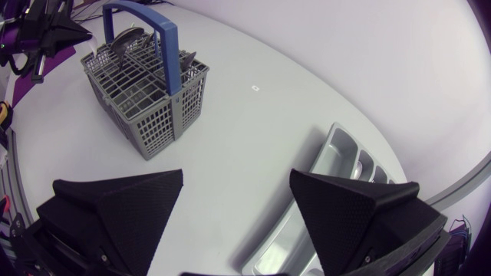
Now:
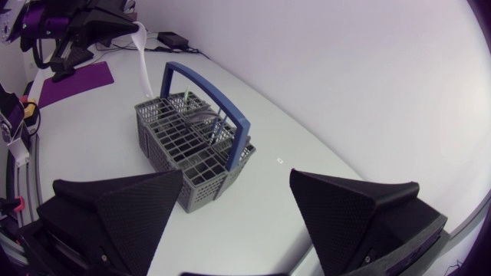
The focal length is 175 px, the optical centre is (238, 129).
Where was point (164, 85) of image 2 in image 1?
[107, 29]
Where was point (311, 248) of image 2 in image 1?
hidden
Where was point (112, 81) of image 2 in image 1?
[74, 52]
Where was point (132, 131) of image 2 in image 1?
[91, 90]
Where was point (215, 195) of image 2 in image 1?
[173, 133]
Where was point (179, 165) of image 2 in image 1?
[114, 100]
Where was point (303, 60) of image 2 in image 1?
out of view
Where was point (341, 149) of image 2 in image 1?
[328, 75]
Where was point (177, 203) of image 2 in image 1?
[136, 151]
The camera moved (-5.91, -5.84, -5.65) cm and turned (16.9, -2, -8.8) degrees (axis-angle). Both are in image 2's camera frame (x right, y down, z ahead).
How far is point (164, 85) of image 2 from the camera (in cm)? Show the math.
Same point in image 1: (107, 29)
Lens distortion: too large to triangulate
Depth by eye ≈ 32.8 cm
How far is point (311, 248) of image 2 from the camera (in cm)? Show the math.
Same point in image 1: hidden, so can't triangulate
Depth by eye ≈ 26.6 cm
